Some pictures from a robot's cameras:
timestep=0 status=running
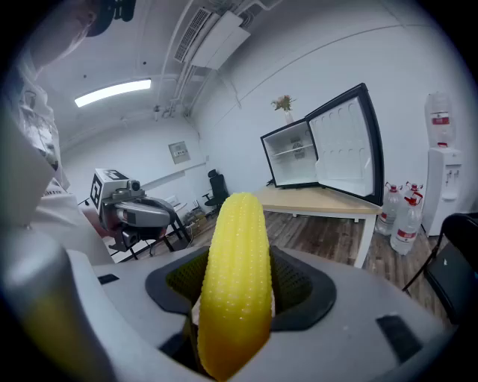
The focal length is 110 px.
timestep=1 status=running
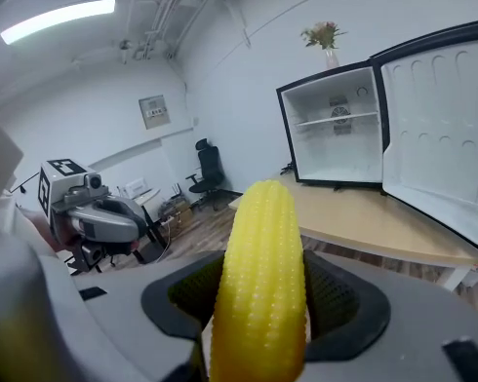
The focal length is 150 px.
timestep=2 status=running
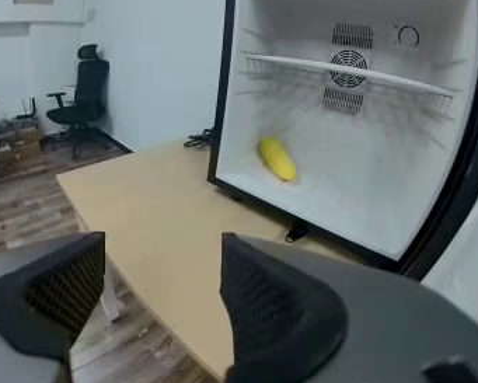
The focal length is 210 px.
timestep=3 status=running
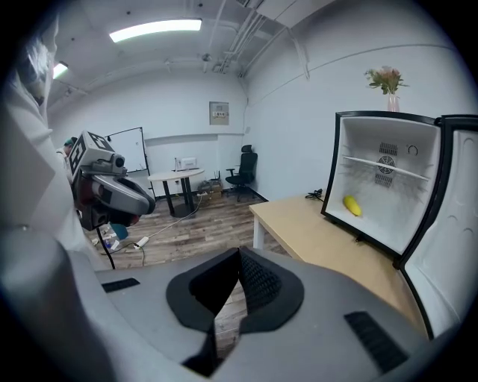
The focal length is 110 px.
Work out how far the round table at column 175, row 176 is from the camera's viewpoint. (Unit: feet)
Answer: 5.0
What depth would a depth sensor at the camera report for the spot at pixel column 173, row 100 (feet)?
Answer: 6.0
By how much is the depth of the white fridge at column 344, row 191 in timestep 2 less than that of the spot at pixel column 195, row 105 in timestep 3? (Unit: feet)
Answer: 5.0
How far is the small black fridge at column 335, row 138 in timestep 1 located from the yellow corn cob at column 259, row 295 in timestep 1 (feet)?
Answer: 2.6
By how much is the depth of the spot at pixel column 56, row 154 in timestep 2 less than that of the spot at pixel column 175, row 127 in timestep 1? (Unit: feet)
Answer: 3.0
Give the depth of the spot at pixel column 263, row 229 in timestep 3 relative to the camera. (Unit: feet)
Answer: 2.1
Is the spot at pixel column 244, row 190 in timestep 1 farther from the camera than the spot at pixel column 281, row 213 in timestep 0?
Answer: yes
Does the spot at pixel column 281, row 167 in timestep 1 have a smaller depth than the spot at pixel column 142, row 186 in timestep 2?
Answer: no
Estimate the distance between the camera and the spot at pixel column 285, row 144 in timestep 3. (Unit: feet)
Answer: 5.1
